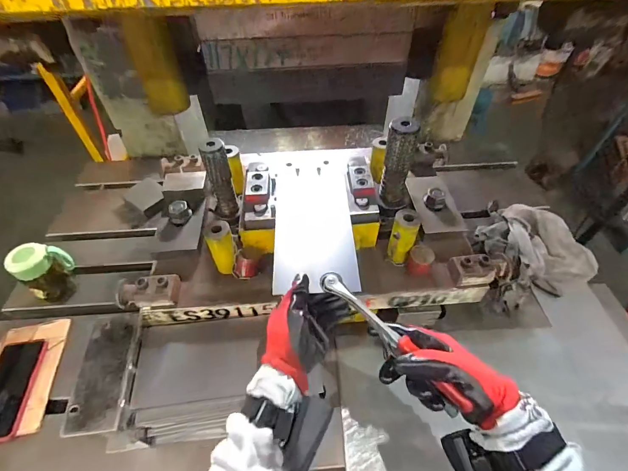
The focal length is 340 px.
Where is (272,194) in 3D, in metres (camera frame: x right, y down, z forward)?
(-0.072, -0.070, 0.581)

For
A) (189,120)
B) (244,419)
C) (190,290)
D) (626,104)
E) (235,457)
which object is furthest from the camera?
(626,104)

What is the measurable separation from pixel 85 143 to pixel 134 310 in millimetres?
830

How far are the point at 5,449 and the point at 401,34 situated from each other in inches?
31.62

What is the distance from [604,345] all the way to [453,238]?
0.347 m

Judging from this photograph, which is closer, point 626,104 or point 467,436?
point 467,436

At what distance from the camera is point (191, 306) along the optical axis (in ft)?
1.810

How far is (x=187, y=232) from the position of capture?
64.0 centimetres

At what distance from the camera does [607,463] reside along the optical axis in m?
0.517

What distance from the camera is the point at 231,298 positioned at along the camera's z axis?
0.585 m

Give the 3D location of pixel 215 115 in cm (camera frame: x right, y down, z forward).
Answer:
(-58.9, -71.8, 202.2)

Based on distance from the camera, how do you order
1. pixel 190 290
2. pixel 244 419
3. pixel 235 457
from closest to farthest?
pixel 235 457, pixel 244 419, pixel 190 290

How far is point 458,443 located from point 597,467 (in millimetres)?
361

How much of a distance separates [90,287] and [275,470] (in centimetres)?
63.5

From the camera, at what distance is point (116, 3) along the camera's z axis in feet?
0.413

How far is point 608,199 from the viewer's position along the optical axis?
2.043 m

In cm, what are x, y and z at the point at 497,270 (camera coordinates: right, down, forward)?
(30.3, 5.8, 55.8)

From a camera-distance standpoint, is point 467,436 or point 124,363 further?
point 124,363

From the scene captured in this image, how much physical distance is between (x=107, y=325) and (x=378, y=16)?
545 millimetres

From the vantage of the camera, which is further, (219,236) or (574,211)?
(574,211)

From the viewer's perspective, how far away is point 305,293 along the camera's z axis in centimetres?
44.0

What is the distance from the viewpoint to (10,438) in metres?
0.530

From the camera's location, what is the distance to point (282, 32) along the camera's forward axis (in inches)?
13.33
